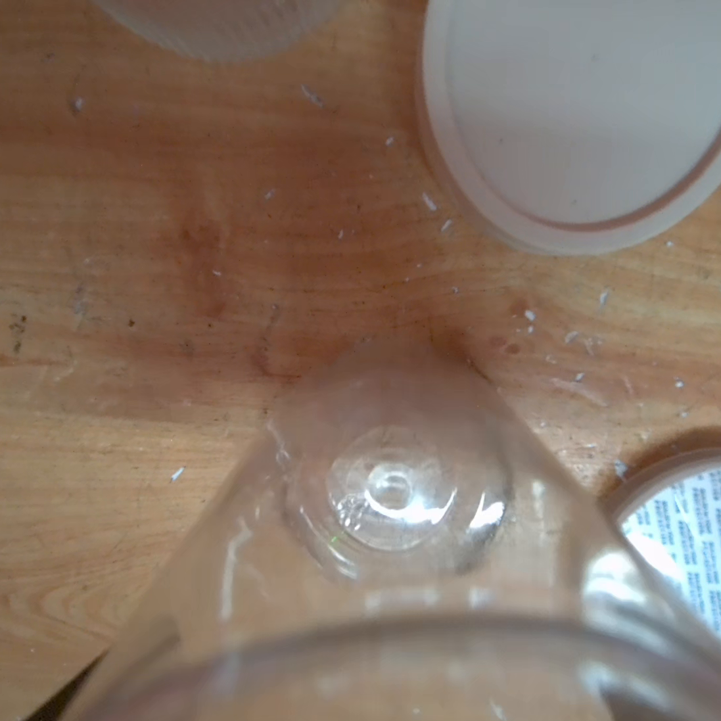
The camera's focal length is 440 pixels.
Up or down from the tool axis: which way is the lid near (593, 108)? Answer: It's up.
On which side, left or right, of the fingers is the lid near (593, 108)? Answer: Right, judging by the image.
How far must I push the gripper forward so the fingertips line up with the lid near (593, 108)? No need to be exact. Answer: 2 in forward.
